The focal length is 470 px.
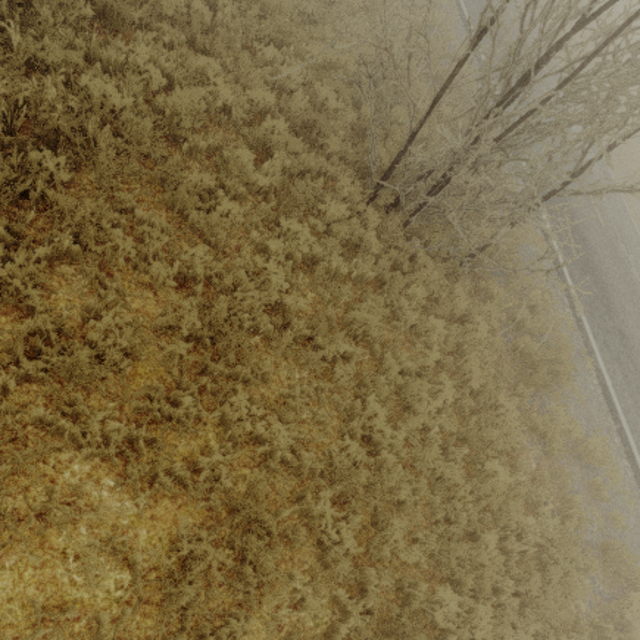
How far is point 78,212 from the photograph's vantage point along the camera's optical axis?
18.0 ft

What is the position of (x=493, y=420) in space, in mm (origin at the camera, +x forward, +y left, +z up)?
(8441, -3214, -1871)

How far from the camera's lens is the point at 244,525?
4.96 metres

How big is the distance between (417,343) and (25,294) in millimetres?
6038

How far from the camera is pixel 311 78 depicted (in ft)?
33.1

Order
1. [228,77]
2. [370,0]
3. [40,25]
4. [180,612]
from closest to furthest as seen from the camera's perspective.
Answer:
1. [180,612]
2. [40,25]
3. [228,77]
4. [370,0]

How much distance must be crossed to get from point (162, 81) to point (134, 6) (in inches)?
79.1

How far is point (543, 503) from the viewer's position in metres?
8.41

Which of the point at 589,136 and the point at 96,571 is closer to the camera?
the point at 96,571

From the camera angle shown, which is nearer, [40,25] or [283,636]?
[283,636]

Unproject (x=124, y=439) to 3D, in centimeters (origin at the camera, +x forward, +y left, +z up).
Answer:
(519, 216, -134)

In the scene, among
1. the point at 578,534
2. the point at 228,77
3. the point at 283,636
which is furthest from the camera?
the point at 578,534

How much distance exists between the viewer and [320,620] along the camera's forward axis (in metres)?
5.35

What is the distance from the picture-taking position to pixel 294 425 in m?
6.09

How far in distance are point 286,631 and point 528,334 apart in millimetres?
8191

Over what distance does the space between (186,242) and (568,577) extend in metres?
8.24

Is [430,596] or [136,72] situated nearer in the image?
[430,596]

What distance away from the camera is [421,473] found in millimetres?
7260

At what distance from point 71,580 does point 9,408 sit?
1.76m

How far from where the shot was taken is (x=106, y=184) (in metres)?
6.38

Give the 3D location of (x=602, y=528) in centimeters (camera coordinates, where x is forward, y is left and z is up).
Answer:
(882, -562, -417)

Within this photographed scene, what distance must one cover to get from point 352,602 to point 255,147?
721cm

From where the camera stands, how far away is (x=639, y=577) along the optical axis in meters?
8.45
